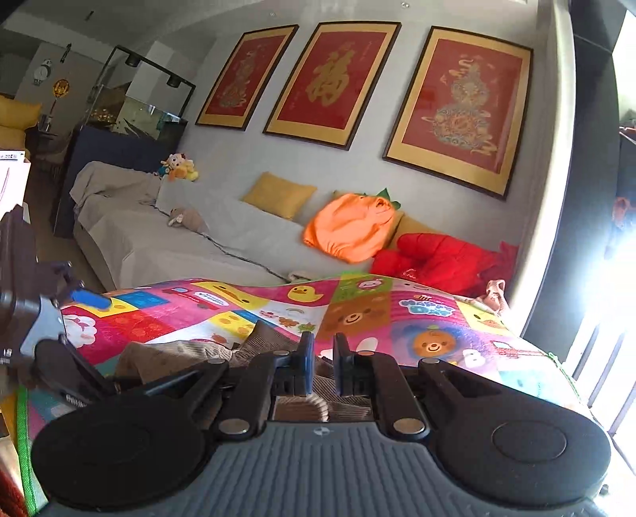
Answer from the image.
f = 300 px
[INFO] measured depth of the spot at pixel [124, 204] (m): 1.5
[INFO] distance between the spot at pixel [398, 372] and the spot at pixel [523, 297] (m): 1.0
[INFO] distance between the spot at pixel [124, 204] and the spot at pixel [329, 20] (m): 2.0
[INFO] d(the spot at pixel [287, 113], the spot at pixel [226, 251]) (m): 1.0
